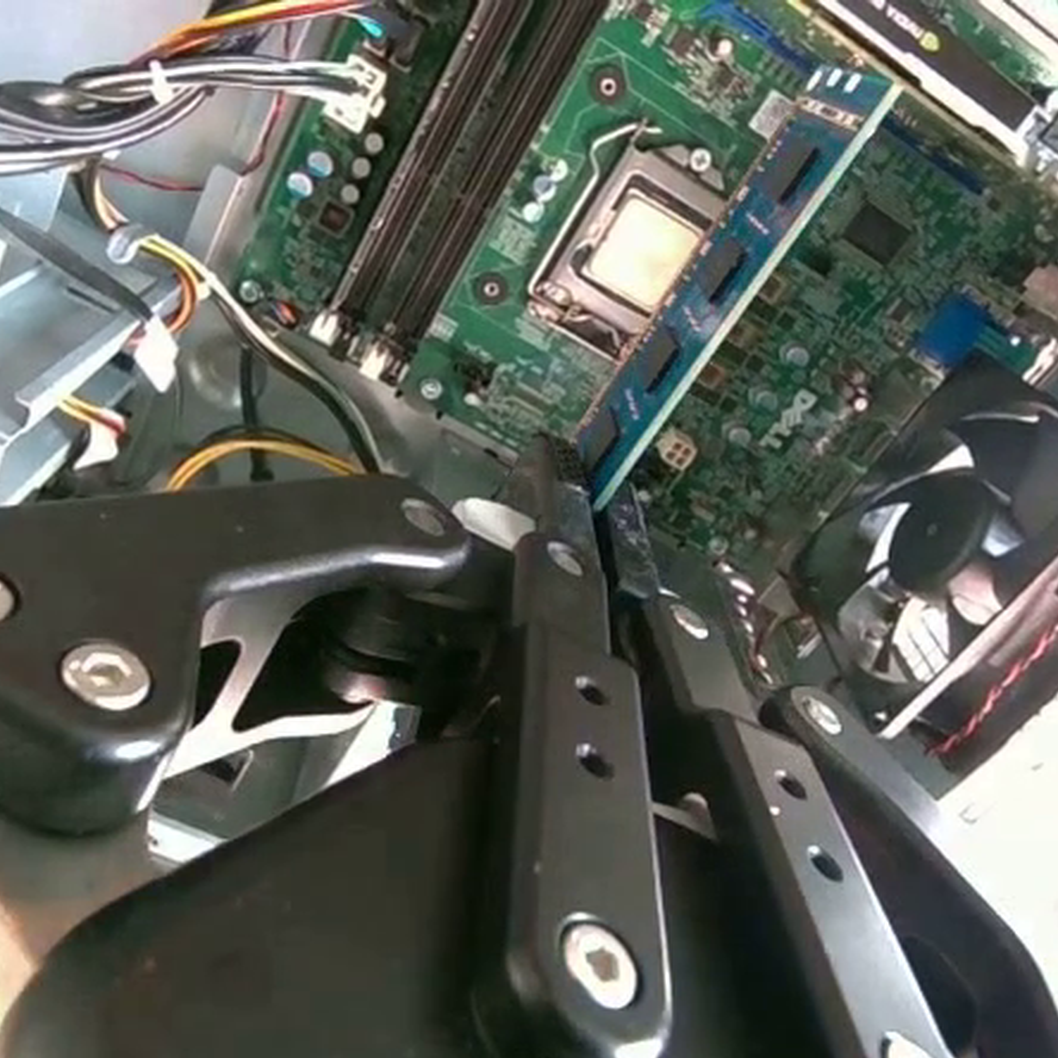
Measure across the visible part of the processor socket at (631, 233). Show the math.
Real size: about 7.0 cm
Edges: (567, 333), (685, 151)
Apparent size = sqrt((685 - 567)^2 + (333 - 151)^2) = 217 px
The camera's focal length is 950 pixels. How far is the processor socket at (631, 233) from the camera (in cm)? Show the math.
Distance = focal length * real size / apparent size = 950 * 7.0 / 217 = 30.6 cm
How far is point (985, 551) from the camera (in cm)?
25.3
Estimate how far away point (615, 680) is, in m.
0.10
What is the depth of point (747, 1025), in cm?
7.4
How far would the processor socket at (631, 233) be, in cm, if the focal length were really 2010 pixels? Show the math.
Distance = focal length * real size / apparent size = 2010 * 7.0 / 217 = 64.8 cm
